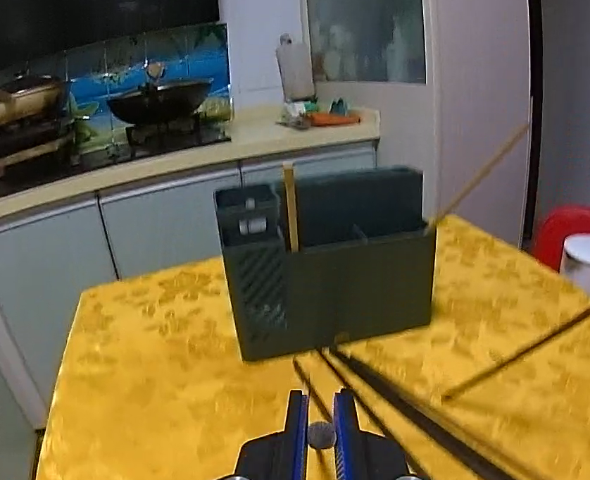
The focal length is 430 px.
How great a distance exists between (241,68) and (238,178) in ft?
2.147

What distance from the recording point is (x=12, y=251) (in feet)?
3.088

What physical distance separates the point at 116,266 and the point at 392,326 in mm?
831

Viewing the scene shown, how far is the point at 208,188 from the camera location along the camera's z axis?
3.518ft

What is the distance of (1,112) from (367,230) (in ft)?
3.589

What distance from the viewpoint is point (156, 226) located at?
1.059 metres

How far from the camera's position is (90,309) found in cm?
56.4

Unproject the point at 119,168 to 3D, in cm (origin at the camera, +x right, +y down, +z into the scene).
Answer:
(-42.5, -18.2, 98.8)

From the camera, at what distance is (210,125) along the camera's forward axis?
1488mm

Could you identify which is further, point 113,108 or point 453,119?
point 113,108

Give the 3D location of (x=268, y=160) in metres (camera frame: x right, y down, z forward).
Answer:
(-0.068, -0.206, 1.106)

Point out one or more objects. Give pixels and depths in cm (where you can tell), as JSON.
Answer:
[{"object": "holder", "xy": [358, 282], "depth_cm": 41.6}, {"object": "brown chopstick", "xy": [541, 342]}]

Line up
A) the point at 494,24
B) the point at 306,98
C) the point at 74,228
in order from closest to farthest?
the point at 494,24
the point at 74,228
the point at 306,98

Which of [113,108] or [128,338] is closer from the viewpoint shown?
[128,338]

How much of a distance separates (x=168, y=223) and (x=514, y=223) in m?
0.918

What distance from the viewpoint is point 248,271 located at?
1.277 feet

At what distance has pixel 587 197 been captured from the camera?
74.99 inches

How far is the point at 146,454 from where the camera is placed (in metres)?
0.317
